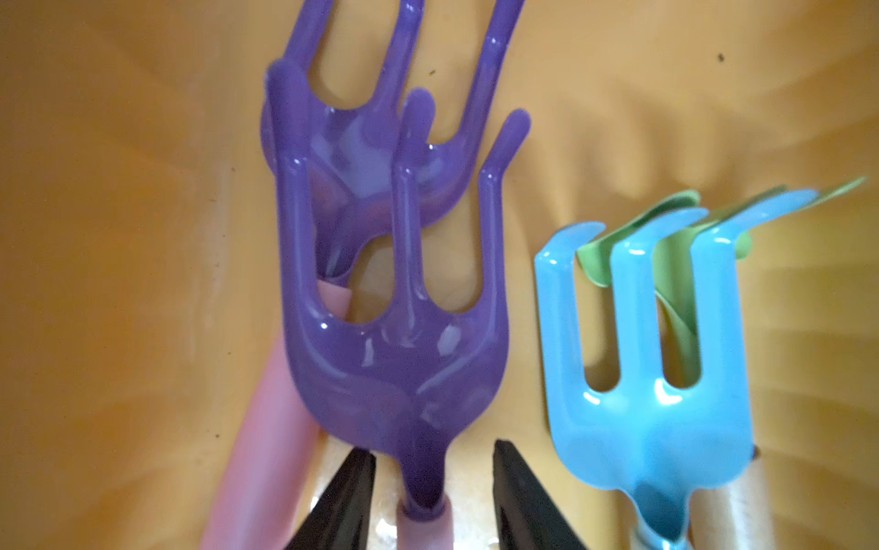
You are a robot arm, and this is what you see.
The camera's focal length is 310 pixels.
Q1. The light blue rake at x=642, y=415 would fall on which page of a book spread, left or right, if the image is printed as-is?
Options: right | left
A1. right

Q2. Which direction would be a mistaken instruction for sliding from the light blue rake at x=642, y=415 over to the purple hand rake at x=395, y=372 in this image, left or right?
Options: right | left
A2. right

